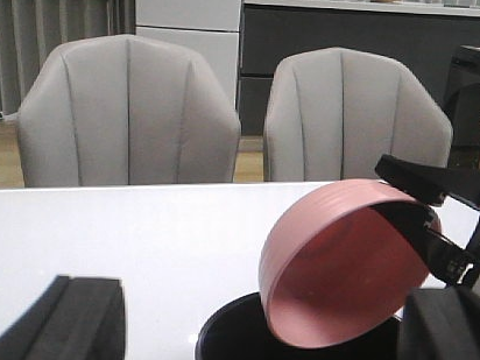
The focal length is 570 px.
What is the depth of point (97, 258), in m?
0.68
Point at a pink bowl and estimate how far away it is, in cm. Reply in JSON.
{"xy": [339, 263], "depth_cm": 41.9}
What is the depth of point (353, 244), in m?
0.41
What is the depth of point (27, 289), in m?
0.61
